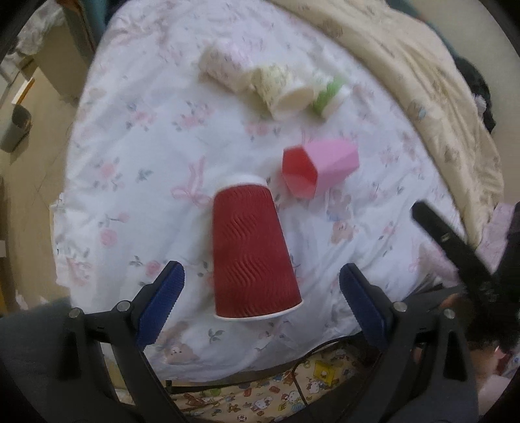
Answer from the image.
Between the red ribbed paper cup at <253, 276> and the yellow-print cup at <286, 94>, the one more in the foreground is the red ribbed paper cup.
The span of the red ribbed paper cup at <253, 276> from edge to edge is 6.7 centimetres.
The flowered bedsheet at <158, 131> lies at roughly 22.3 centimetres from the camera.
